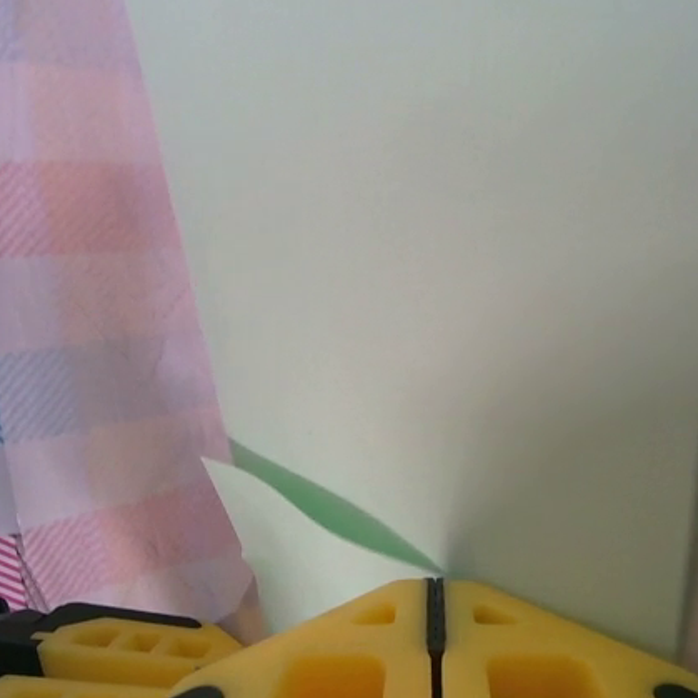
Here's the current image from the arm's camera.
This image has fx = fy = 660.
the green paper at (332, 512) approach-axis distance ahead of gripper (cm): 3.1
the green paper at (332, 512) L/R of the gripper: left
